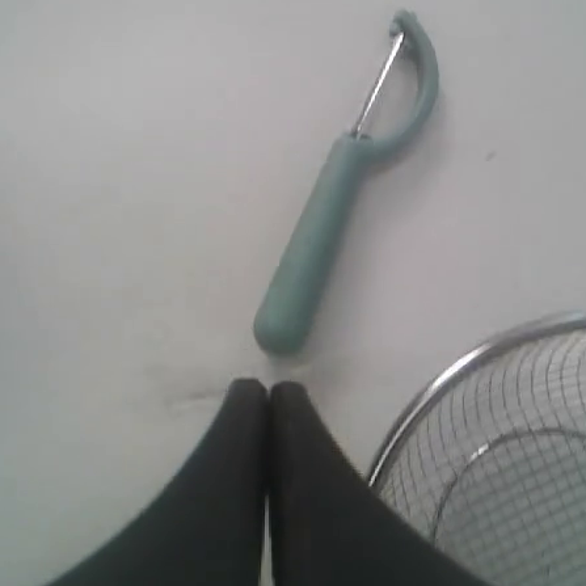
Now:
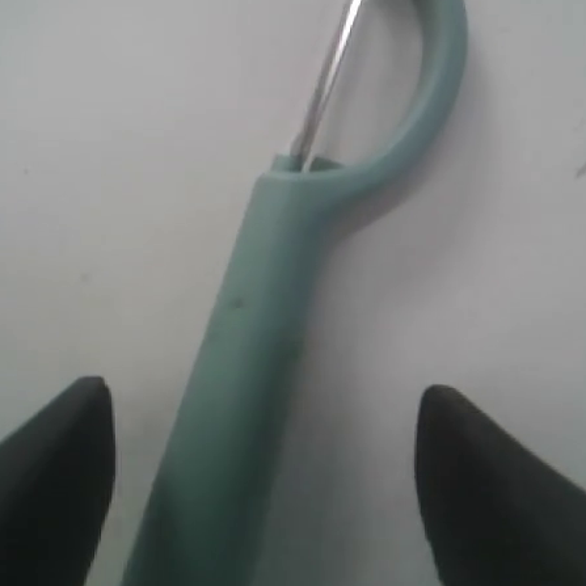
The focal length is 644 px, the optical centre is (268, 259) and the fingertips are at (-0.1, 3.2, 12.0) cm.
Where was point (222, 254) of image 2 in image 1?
[310, 174]
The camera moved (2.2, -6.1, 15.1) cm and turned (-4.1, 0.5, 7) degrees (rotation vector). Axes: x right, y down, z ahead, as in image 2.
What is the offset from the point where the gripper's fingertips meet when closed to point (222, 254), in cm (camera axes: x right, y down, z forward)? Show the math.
In image 1: (310, 174)
Lens distortion: small
With the camera's turn undone = (310, 174) rotated by (4.1, -0.5, -7) degrees = (291, 123)
Shift in y = 123 - 254 = -131 px
Pixels from centre = 123 - 259 = -136 px
Depth = (focal length * move down - pixels from centre * move ahead) / shift = (644 * (-6.1) - (-136) * 15.1) / (-131) = (-3928.4 - (-2053.6)) / (-131) = -1874.8 / (-131) = 14.3 cm
Right of the camera = (x - centre x) * depth / focal length = (222 - 268) * 14.3 / 644 = -1.0 cm
Down from the camera = (y - centre y) * depth / focal length = (254 - 259) * 14.3 / 644 = -0.1 cm
Offset = (right, down, depth) - fingertips = (-1.0, -0.1, 14.3) - (-0.1, 3.2, 12.0) = (-0.9, -3.3, 2.3) cm
Between the fingers? no
